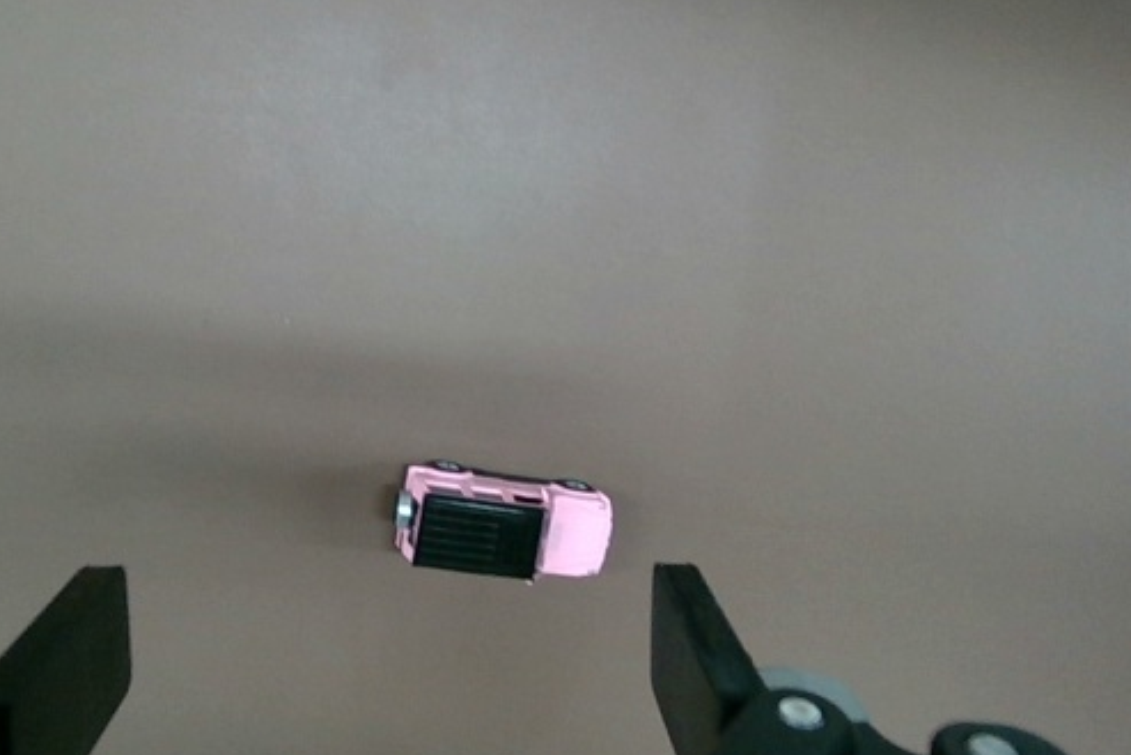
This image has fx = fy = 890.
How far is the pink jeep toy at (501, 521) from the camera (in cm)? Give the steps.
True size: about 12.9 cm
Opposite edges: (395, 507), (609, 537)
Apparent size = sqrt((609 - 395)^2 + (537 - 507)^2) = 216 px
Distance from the camera = focal length * true size / apparent size = 890 * 12.9 / 216 = 53.2 cm
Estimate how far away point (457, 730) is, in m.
0.547
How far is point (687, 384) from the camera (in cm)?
55.6
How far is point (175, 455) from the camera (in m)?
0.519
